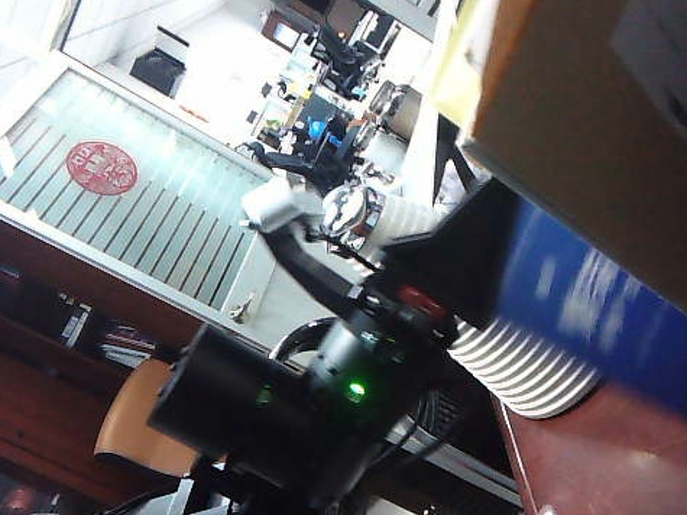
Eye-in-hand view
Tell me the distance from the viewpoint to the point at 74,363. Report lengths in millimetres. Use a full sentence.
The distance between the lens and the point at 74,363 is 2739 mm.
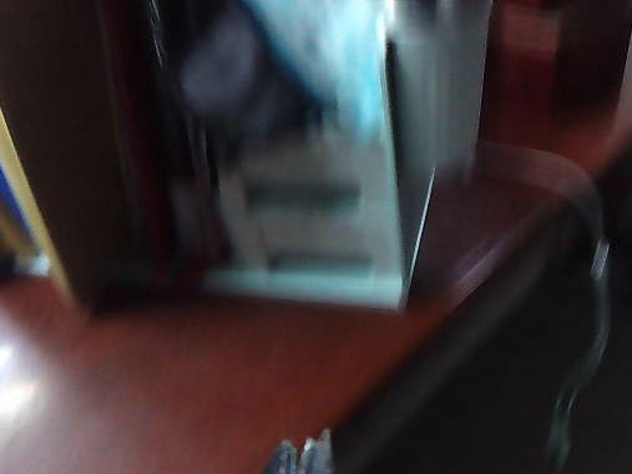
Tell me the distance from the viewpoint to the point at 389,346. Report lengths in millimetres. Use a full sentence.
The distance between the lens and the point at 389,346 is 336 mm.
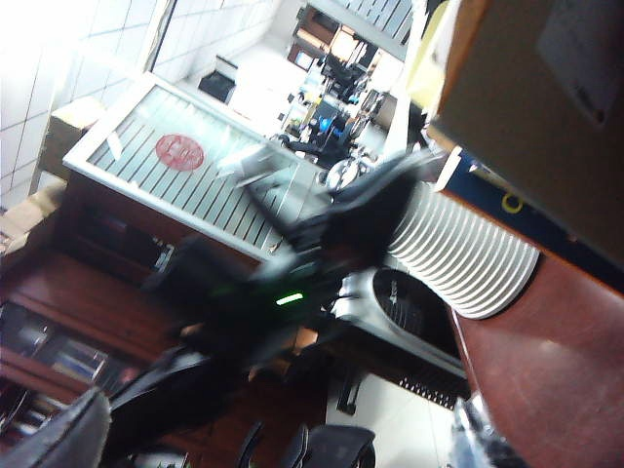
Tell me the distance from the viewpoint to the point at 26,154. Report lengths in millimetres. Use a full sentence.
The distance between the lens and the point at 26,154 is 3216 mm.
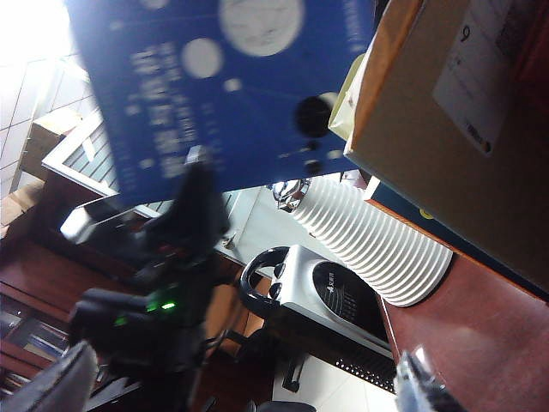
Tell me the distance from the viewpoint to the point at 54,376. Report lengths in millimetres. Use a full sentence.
The distance between the lens and the point at 54,376 is 90 mm.
